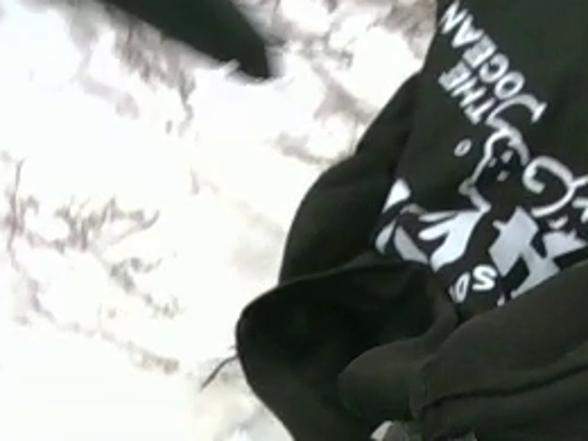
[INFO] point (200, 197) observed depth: 48 cm
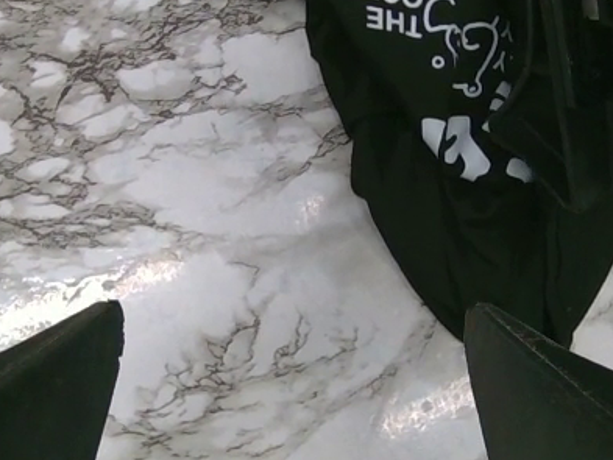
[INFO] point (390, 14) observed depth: 33 cm
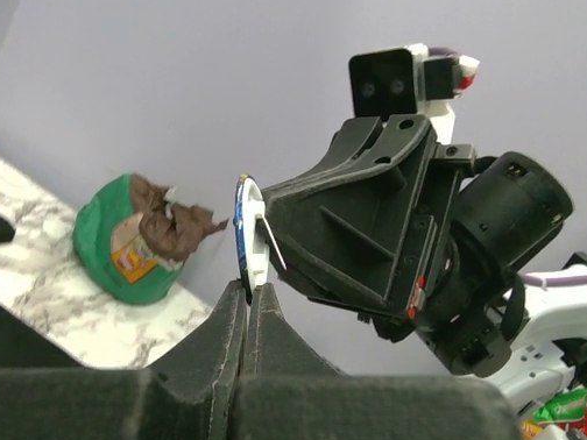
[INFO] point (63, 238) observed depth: 66 cm
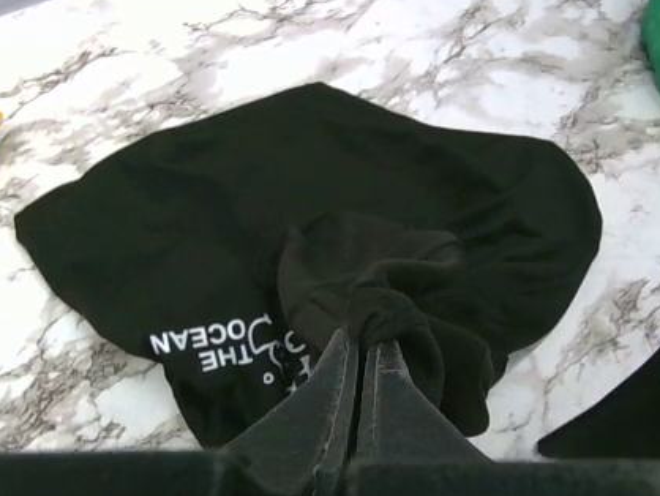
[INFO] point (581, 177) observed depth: 47 cm
